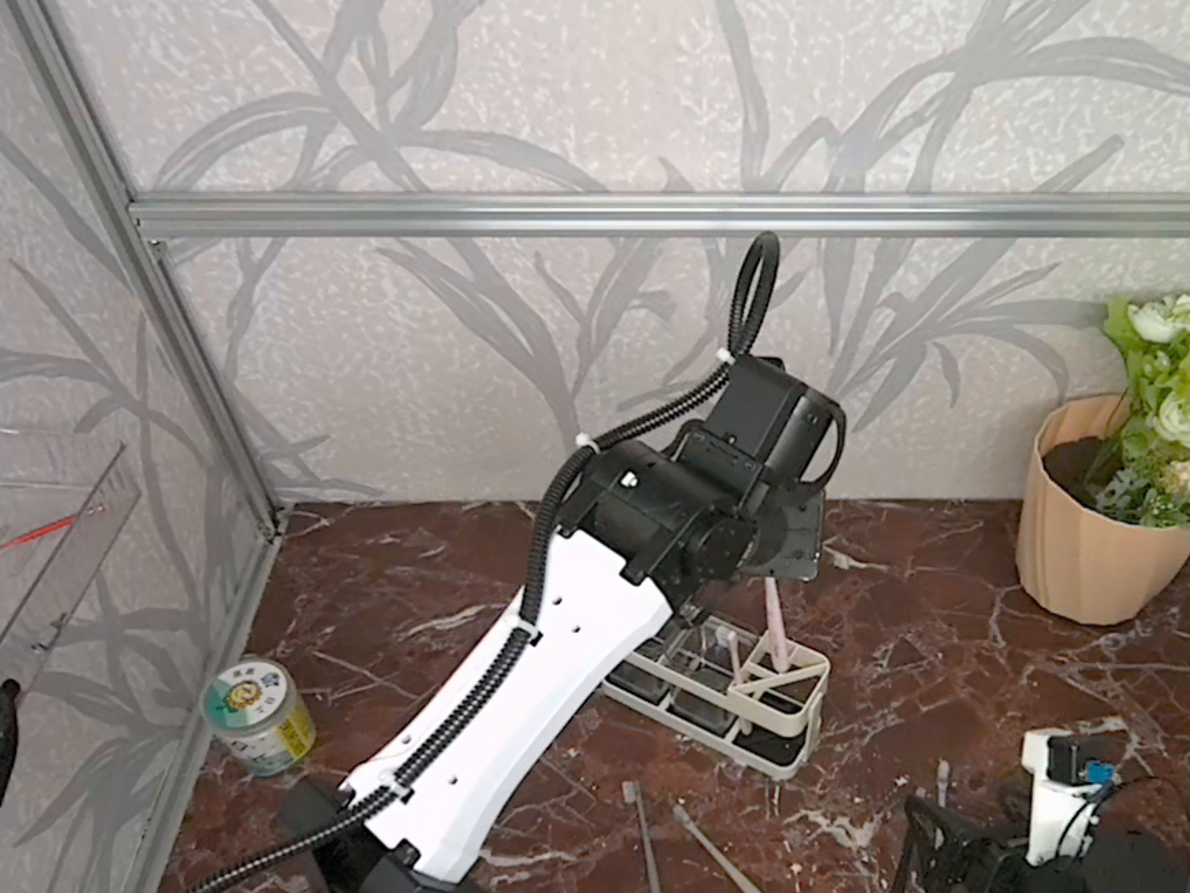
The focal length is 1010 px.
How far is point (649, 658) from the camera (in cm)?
97.2
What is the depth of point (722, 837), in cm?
95.6
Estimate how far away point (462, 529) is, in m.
1.219
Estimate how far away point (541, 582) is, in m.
0.508
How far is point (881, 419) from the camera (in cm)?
118.5
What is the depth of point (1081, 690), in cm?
106.8
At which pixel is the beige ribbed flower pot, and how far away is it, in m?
(1078, 559), 1.025 m
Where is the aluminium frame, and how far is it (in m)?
(1149, 211), 0.976 m
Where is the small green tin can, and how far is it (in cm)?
(252, 707), 95.4 cm
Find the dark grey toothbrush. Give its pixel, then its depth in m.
(630, 795), 0.980 m
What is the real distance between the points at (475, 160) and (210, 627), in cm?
61.0
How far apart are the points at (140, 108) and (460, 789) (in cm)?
76.9
